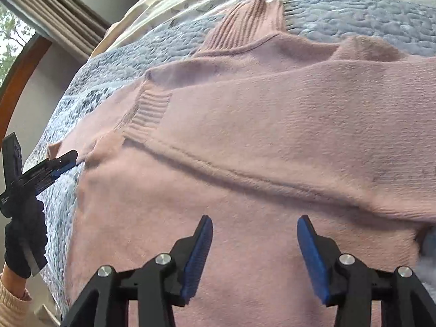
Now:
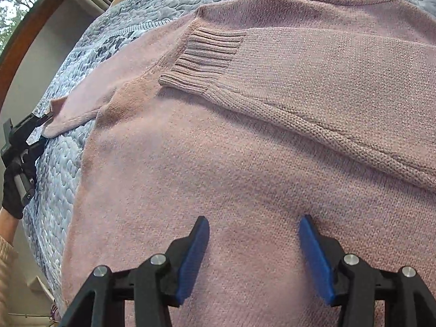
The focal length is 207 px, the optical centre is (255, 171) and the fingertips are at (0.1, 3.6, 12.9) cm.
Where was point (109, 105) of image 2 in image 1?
[93, 152]
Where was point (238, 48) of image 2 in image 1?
[166, 107]
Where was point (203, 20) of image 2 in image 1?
[150, 83]
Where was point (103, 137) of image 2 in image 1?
[90, 176]
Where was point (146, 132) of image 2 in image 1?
[115, 171]
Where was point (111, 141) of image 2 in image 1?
[95, 178]
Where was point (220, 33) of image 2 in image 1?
[157, 95]
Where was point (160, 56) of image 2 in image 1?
[124, 114]
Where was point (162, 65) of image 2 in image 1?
[125, 121]
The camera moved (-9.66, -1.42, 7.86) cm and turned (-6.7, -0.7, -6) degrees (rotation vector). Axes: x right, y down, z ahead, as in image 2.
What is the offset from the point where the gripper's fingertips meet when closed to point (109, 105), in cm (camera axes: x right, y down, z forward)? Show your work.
Match in image 1: (93, 152)
Lens distortion: too large to triangulate
Estimated depth ≈ 18.6 cm
Right of the camera ≈ -16.9 cm
Down from the camera ≈ -7.6 cm
From the fingertips = (right, down, depth) - fingertips = (-16.9, -7.6, 18.6) - (0.1, 3.6, 12.9) = (-17.0, -11.2, 5.7) cm
Is that point where the fingertips would close? no
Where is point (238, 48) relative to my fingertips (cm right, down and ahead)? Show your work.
Match in image 1: (166, 107)
Lens distortion: too large to triangulate
Estimated depth ≈ 17.8 cm
Right of the camera ≈ -1.7 cm
Down from the camera ≈ -12.2 cm
From the fingertips = (right, down, depth) - fingertips = (-1.7, -12.2, 17.8) - (0.1, 3.6, 12.9) = (-1.8, -15.8, 4.9) cm
Is that point where the fingertips would close? no
